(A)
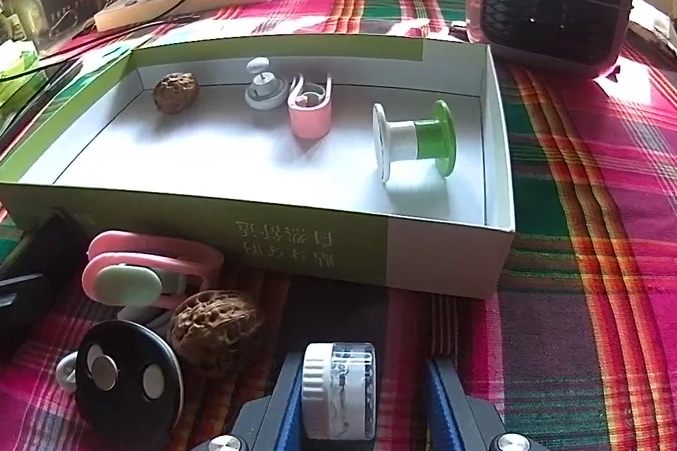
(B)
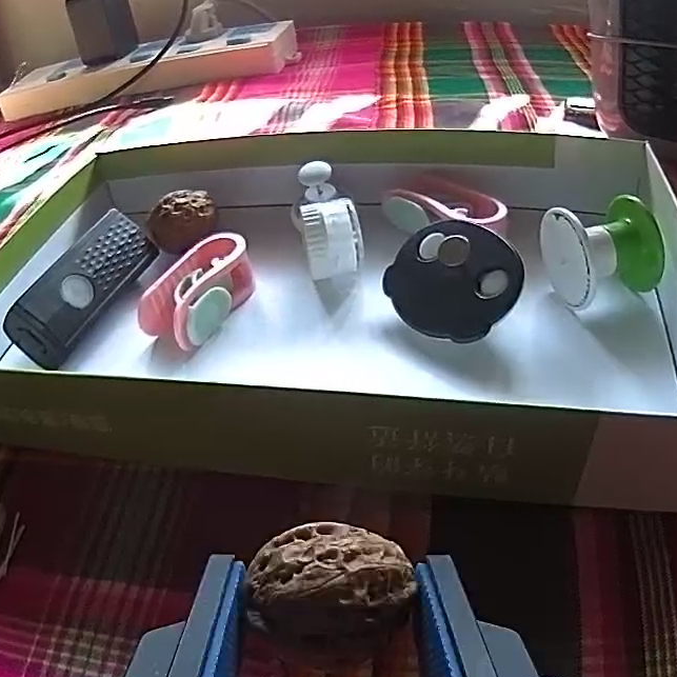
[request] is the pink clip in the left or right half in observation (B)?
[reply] left
